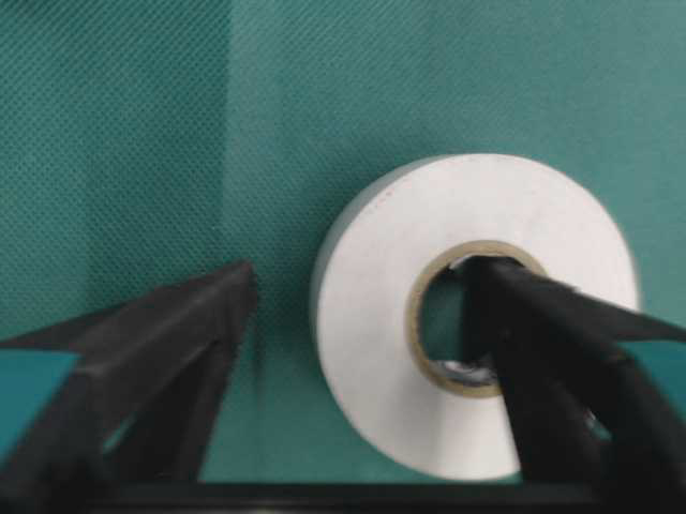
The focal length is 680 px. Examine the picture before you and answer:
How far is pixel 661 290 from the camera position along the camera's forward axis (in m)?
0.182

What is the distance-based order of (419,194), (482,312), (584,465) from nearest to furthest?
(584,465) → (482,312) → (419,194)

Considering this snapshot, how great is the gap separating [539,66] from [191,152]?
0.087 m

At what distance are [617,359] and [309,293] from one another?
3.77 inches

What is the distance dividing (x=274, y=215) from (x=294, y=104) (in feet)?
0.087

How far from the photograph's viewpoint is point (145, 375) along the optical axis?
88mm

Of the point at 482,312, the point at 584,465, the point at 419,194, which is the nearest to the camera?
the point at 584,465

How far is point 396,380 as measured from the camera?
153 mm

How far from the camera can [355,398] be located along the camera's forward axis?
15.3 centimetres

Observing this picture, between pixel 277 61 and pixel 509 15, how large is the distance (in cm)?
5.8

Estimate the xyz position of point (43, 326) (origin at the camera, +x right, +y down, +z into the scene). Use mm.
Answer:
(-67, 17, 158)

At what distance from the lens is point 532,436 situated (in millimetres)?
88

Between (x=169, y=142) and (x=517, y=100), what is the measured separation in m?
0.085

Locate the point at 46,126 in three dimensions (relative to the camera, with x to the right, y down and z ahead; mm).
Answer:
(-64, -28, 152)

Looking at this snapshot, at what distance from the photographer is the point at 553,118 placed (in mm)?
171

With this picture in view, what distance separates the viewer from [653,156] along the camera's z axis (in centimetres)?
17.6

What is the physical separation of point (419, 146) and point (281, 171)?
1.35 inches

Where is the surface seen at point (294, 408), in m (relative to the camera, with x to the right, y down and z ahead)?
(-0.009, 0.039, 0.170)

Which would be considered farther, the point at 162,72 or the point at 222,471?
the point at 162,72

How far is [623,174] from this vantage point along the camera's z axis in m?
0.176

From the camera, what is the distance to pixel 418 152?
16.6 cm

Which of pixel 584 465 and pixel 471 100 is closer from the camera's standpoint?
pixel 584 465

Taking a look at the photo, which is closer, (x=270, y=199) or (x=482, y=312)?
(x=482, y=312)
